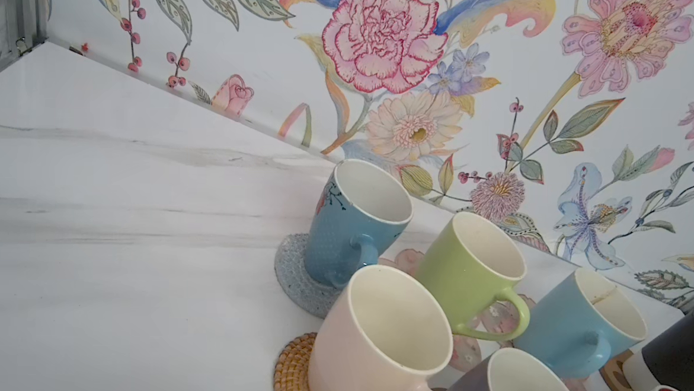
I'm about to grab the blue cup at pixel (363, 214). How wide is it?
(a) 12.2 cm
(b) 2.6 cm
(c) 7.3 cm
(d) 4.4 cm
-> c
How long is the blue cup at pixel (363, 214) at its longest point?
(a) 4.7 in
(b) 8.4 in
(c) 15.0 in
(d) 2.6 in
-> a
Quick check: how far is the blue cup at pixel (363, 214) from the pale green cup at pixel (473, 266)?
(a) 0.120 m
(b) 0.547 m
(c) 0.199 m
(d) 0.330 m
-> a
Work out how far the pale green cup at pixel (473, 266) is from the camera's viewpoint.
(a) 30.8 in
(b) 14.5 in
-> b
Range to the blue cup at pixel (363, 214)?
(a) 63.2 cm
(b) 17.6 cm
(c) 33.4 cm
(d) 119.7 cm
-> c
